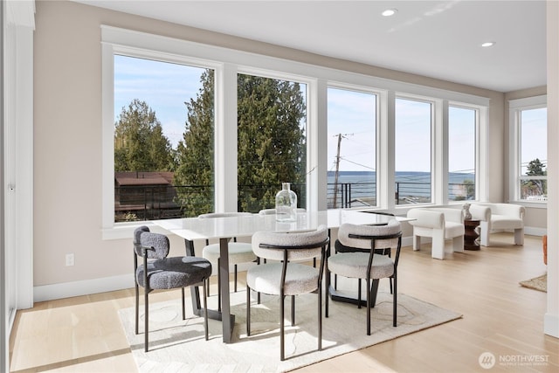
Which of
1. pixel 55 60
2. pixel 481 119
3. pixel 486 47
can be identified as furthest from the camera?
pixel 481 119

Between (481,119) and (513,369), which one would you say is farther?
(481,119)

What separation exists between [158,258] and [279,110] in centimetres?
287

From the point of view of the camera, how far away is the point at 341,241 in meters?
2.61

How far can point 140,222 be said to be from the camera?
386 cm

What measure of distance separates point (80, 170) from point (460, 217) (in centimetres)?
484

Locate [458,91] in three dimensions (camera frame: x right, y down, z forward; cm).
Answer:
(308, -163, 657)

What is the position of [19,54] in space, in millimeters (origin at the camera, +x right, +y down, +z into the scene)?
(-2135, -1084, 3150)

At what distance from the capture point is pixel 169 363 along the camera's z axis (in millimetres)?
2188

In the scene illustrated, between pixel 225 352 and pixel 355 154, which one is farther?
pixel 355 154

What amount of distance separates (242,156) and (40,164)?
78.5 inches

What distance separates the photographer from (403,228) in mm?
5855

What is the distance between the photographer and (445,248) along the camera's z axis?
563 centimetres

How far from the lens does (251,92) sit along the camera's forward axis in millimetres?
4527

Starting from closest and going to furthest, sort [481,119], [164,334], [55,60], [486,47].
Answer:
[164,334] → [55,60] → [486,47] → [481,119]

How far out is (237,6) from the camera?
11.5 feet

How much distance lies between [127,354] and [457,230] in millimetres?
4419

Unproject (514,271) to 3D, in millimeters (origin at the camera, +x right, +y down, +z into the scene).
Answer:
(2649, 957, 4332)

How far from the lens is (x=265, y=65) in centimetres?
448

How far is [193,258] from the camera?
279 cm

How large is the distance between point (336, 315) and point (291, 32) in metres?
2.96

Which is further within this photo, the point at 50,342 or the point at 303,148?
the point at 303,148

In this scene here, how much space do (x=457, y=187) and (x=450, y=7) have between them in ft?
13.1
